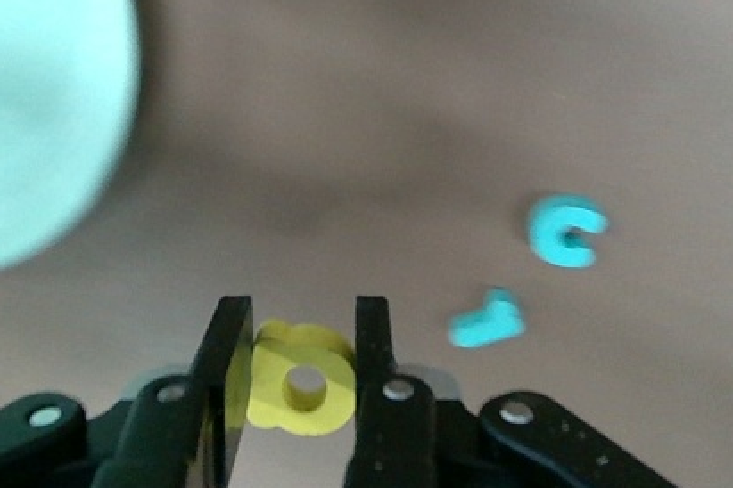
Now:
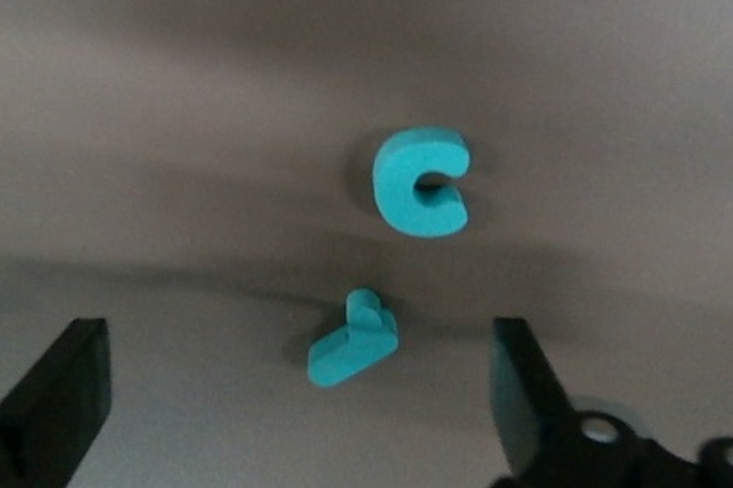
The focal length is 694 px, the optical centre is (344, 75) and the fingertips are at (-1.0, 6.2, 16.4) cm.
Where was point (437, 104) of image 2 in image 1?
[588, 183]
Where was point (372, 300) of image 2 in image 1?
[505, 298]
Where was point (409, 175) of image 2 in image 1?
[559, 225]
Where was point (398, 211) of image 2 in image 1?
[547, 246]
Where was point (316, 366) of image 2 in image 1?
[456, 331]
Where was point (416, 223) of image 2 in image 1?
[555, 256]
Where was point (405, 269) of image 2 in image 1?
[539, 284]
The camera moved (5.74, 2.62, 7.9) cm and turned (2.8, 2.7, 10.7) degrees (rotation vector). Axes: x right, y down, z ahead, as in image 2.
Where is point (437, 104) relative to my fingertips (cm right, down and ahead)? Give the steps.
Same point in image 1: (588, 183)
Lens distortion: small
Without the rotation = (588, 183) rotated by (-2.8, -2.7, -10.7) degrees = (572, 172)
Disparity in x = 572 - 437 = 135 px
Pixels from centre = 572 - 344 = 228 px
Depth = (focal length * move right - pixels from centre * move ahead) / disparity = (694 * 5.74 - 228 * 7.9) / 135 = (3983.56 - 1801.2) / 135 = 2182.36 / 135 = 16.2 cm
Right of the camera = (x - centre x) * depth / focal length = (437 - 344) * 16.2 / 694 = 2.2 cm
Down from the camera = (y - centre y) * depth / focal length = (104 - 75) * 16.2 / 694 = 0.7 cm
Offset = (right, down, depth) - fingertips = (2.2, 0.7, 16.2) - (-1.0, 6.2, 16.4) = (3.2, -5.5, -0.2) cm
Between the fingers? no
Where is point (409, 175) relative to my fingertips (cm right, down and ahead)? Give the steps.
Same point in image 1: (559, 225)
Lens distortion: small
Without the rotation = (559, 225) rotated by (-2.8, -2.7, -10.7) degrees = (553, 219)
Disparity in x = 553 - 409 = 144 px
Pixels from centre = 553 - 344 = 209 px
Depth = (focal length * move right - pixels from centre * move ahead) / disparity = (694 * 5.74 - 209 * 7.9) / 144 = (3983.56 - 1651.1) / 144 = 2332.46 / 144 = 16.2 cm
Right of the camera = (x - centre x) * depth / focal length = (409 - 344) * 16.2 / 694 = 1.5 cm
Down from the camera = (y - centre y) * depth / focal length = (175 - 75) * 16.2 / 694 = 2.3 cm
Offset = (right, down, depth) - fingertips = (1.5, 2.3, 16.2) - (-1.0, 6.2, 16.4) = (2.5, -3.9, -0.2) cm
Between the fingers? no
